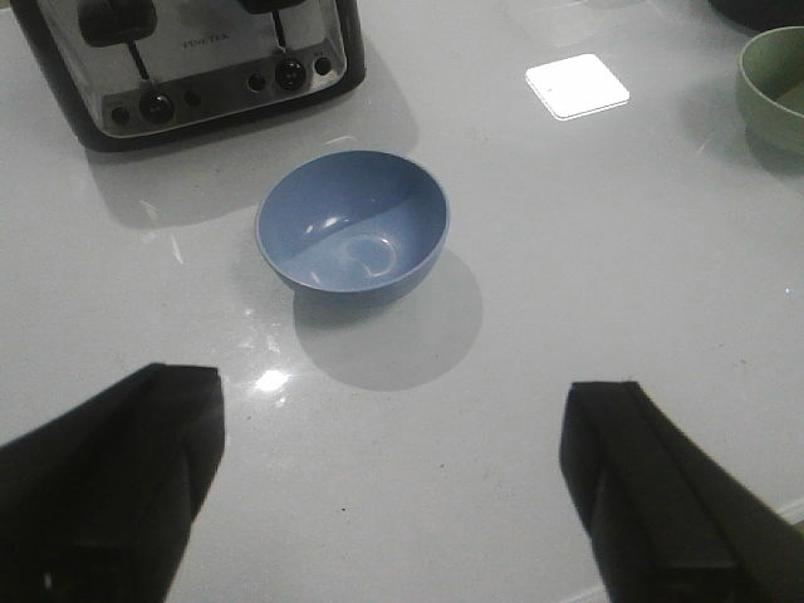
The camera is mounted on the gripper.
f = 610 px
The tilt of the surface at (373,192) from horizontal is 60°.
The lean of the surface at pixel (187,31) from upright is 0°.
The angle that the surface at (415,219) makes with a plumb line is 32°.
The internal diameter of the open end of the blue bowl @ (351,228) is 12.9cm.
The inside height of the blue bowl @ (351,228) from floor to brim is 5.3cm.
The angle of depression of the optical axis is 54°.
